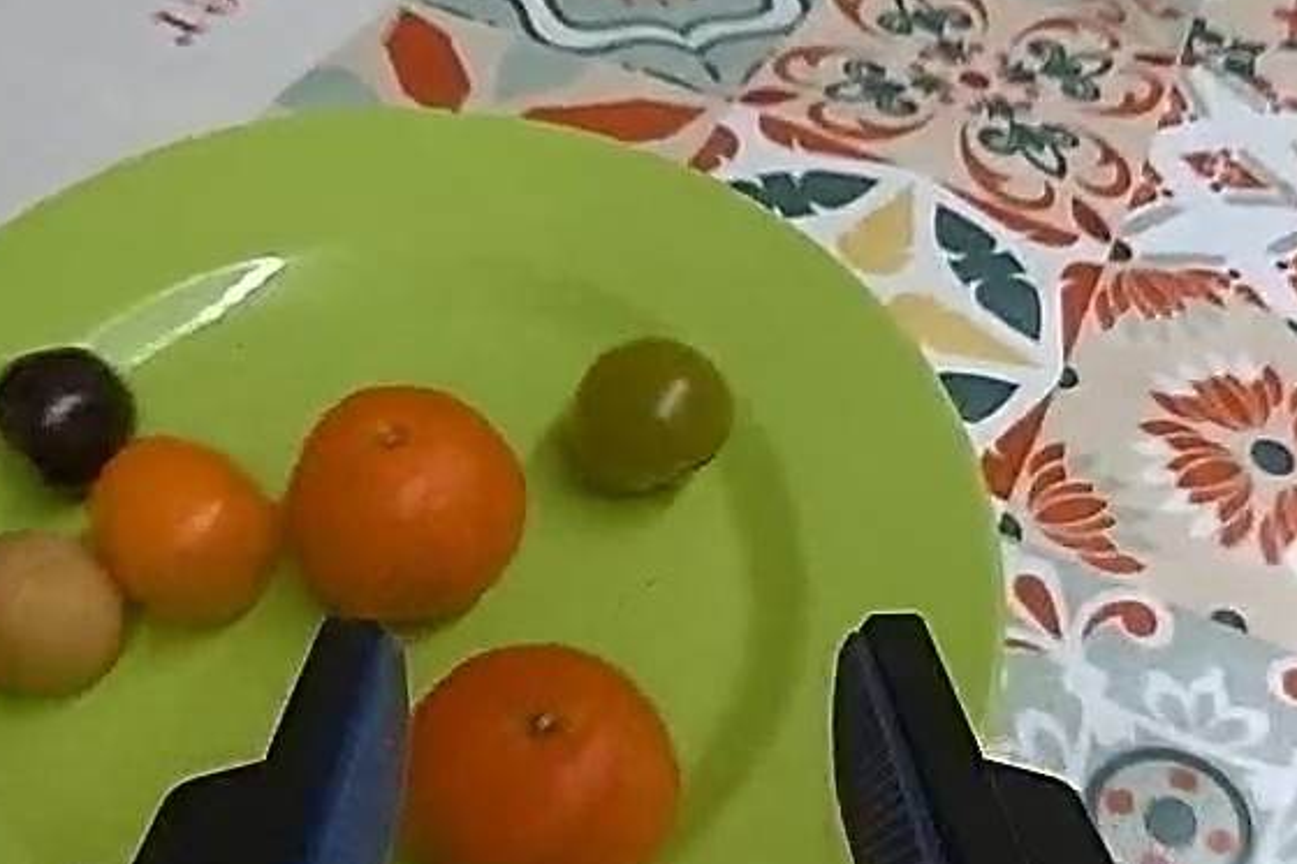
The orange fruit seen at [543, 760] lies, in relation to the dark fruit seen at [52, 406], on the right side of it in the image.
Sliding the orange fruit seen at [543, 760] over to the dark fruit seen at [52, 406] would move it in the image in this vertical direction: up.
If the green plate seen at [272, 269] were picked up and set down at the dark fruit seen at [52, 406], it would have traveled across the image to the left.
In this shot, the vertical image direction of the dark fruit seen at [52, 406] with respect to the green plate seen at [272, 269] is down.
